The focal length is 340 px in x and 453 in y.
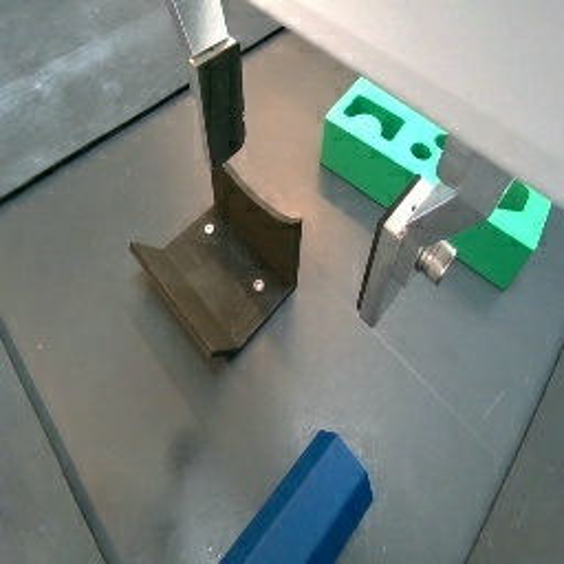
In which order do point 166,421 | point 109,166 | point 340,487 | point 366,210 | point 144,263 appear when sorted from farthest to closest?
point 109,166 → point 366,210 → point 144,263 → point 166,421 → point 340,487

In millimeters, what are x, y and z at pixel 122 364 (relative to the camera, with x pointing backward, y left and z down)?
(-305, 137, 55)

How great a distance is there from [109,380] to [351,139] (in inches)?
11.92

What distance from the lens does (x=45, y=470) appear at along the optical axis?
24.9cm

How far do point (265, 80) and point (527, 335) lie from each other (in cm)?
40.8

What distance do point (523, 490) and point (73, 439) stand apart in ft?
1.132

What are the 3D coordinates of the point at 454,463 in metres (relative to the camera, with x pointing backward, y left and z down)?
(-0.272, -0.143, 0.109)

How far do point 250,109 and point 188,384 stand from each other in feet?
1.000

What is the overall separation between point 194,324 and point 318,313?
0.387 feet

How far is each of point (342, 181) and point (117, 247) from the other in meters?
0.260

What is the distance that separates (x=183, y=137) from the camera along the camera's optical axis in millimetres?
444

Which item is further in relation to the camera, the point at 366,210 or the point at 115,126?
the point at 115,126

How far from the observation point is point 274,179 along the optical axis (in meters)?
0.413

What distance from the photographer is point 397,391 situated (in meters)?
0.298

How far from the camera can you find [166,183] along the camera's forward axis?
406mm

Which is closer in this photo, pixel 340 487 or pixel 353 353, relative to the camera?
pixel 340 487

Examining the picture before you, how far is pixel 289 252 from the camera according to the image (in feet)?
1.017

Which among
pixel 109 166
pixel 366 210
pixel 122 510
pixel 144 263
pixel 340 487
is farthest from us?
pixel 109 166

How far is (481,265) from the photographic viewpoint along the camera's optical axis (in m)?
0.348

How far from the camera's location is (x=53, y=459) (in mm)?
258

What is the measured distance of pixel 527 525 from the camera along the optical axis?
0.231m

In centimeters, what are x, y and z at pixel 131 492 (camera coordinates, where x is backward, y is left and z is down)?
(-25.9, 11.0, 12.0)
